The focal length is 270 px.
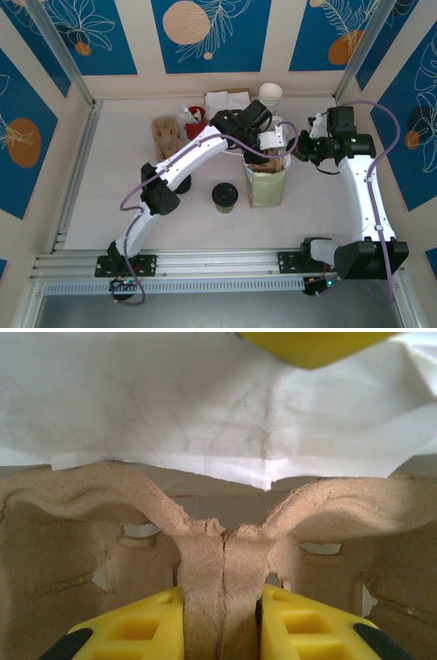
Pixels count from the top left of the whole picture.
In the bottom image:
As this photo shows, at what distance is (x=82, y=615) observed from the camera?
123mm

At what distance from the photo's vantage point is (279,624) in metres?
0.064

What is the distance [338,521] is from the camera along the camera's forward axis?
0.087 m

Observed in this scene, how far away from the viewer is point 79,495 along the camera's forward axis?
0.085 meters

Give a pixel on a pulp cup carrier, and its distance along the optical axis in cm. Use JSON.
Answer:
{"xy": [102, 496], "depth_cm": 8.5}

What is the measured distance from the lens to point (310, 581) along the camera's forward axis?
0.117 m

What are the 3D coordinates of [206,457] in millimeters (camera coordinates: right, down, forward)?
(-3, -10, 73)

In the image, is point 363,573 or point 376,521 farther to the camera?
point 363,573

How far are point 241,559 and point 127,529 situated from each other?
0.067 metres

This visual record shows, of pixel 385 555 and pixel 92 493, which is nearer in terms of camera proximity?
pixel 92 493

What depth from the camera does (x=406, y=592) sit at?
0.363 ft

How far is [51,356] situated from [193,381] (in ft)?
0.104

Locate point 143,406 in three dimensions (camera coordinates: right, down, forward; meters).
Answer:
(-0.019, -0.022, 0.065)

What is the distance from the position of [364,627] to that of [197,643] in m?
0.041

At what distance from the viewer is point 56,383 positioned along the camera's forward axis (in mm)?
63

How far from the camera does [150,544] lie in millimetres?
113

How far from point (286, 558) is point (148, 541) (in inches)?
2.26
